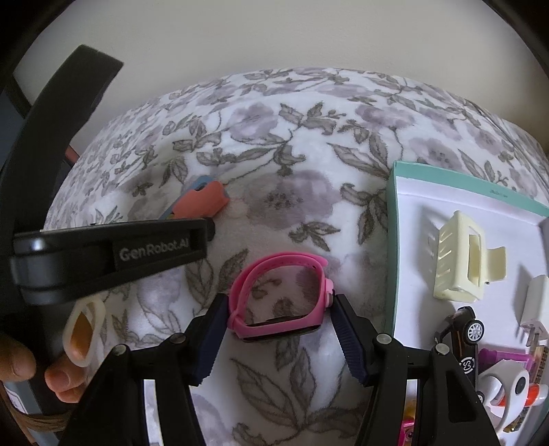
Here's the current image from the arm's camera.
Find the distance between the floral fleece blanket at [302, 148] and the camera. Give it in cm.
18.6 centimeters

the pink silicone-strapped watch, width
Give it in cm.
6.1 centimeters

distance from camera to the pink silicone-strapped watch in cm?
10.6 centimeters

